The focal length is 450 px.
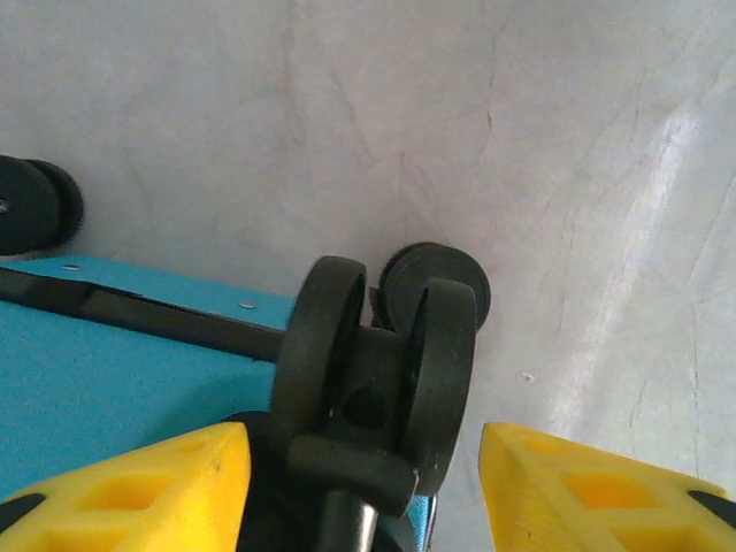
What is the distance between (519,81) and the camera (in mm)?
260

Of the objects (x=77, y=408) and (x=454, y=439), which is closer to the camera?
(x=454, y=439)

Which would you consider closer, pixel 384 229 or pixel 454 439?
pixel 454 439

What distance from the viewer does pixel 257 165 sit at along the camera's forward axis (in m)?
0.280

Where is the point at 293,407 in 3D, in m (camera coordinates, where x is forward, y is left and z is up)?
(0.100, 0.015, -0.029)

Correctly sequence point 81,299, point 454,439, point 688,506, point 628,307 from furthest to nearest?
point 628,307 → point 81,299 → point 454,439 → point 688,506

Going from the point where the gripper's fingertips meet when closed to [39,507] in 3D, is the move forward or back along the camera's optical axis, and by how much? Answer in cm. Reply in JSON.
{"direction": "back", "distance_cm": 3.3}

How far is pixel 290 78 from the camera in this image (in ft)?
0.887

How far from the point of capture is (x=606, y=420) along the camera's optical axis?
0.286 metres

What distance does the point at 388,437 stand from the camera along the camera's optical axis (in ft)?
0.342

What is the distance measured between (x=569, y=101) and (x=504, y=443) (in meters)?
0.242

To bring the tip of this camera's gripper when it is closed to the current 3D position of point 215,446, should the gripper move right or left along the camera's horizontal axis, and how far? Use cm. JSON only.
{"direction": "left", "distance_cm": 2.6}

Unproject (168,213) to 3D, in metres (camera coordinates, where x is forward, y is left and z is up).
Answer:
(0.290, 0.124, 0.041)

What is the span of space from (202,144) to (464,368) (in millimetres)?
241

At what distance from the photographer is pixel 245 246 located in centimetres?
28.9

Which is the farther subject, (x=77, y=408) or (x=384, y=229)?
(x=384, y=229)

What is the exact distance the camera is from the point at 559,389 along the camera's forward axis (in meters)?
0.286

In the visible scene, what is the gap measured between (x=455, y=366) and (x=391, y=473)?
27mm

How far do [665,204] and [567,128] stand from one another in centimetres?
7.3

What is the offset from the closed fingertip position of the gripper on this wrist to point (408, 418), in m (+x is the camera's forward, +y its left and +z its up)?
(0.006, -0.010, 0.004)

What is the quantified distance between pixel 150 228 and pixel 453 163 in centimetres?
19.7

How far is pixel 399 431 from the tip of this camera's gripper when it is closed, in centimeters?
1.4

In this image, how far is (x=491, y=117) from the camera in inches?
10.40

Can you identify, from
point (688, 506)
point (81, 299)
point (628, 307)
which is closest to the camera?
point (688, 506)

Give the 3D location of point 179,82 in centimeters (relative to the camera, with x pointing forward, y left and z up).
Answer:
(27.6, 11.2, 12.0)

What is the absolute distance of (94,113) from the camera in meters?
0.284

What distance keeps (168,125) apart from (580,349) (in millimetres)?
293
